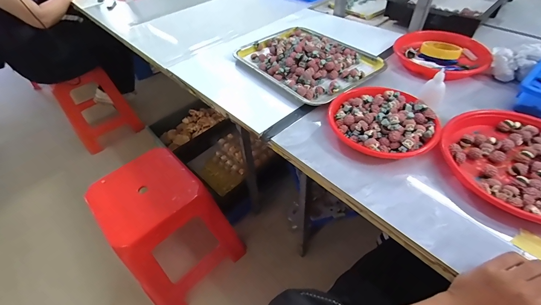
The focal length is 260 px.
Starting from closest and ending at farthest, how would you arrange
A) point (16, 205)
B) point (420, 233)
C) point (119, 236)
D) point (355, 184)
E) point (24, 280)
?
point (420, 233) → point (355, 184) → point (119, 236) → point (24, 280) → point (16, 205)

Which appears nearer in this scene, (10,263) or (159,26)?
(10,263)

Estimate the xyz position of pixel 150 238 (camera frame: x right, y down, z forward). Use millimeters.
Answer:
(-341, 244, 744)

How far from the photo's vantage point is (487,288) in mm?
294

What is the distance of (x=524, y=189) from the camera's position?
0.394 m

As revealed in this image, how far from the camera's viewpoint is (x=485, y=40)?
2.806 feet

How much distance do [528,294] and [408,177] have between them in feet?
0.643

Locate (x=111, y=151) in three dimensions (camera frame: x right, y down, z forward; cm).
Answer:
(-104.2, -0.7, 171.7)

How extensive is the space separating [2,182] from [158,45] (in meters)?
1.276

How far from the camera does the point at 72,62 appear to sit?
141.9 cm

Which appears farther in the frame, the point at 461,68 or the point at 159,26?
the point at 159,26

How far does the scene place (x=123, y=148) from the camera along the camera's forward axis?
1.693m

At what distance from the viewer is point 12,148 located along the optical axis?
174.6 centimetres

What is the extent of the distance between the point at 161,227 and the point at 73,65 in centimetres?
122.0

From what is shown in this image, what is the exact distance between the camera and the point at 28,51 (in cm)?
127.8

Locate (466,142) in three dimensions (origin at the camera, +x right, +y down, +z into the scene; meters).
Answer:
(0.355, -0.019, 0.472)

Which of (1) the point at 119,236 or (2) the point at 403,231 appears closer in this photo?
(2) the point at 403,231

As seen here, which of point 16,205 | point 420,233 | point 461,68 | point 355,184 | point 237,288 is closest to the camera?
point 420,233

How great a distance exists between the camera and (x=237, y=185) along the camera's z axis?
121.0 centimetres

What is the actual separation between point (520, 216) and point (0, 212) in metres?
2.189

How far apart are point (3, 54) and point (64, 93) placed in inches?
10.66

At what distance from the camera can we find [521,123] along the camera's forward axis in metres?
0.494

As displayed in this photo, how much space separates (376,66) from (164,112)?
162.2 cm
